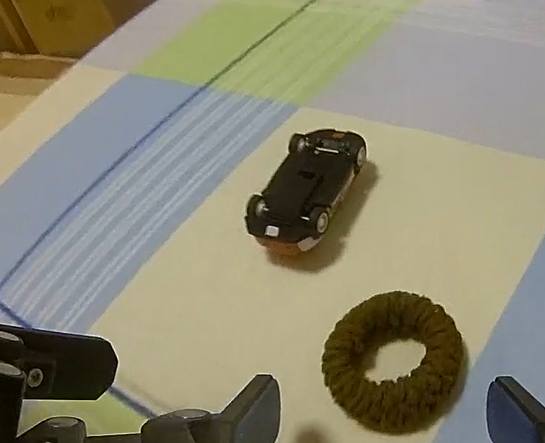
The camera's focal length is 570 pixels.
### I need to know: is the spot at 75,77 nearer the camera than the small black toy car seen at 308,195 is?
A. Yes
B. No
B.

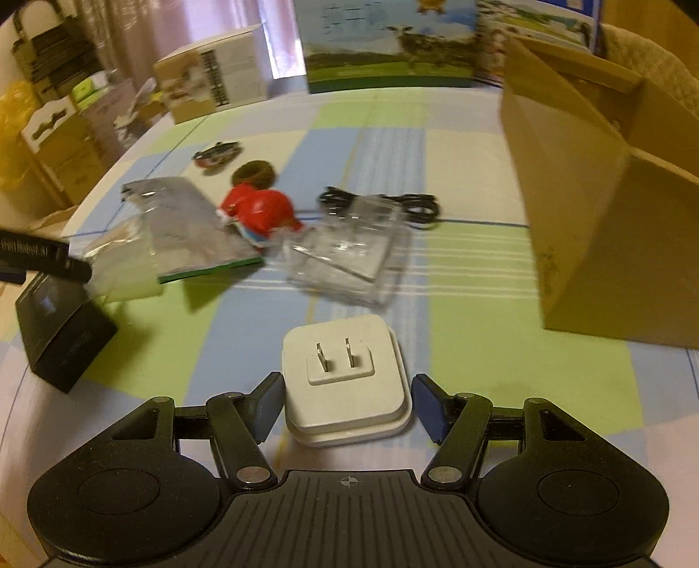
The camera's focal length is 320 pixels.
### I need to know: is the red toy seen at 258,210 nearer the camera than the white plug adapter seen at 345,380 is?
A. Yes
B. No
B.

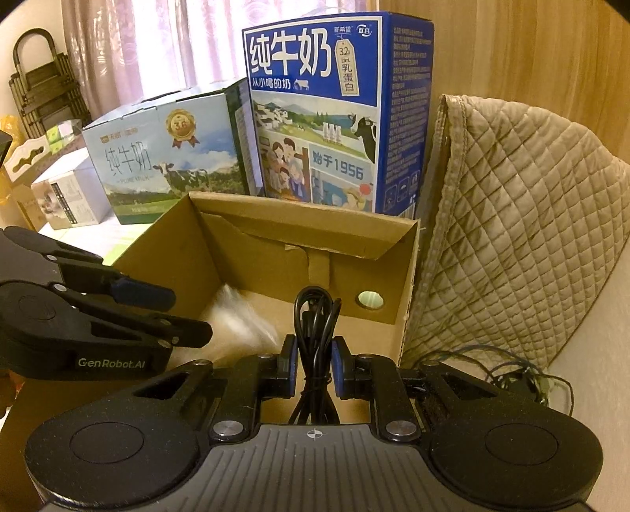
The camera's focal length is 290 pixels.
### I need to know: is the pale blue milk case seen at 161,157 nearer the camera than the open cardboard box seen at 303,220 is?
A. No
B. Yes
A.

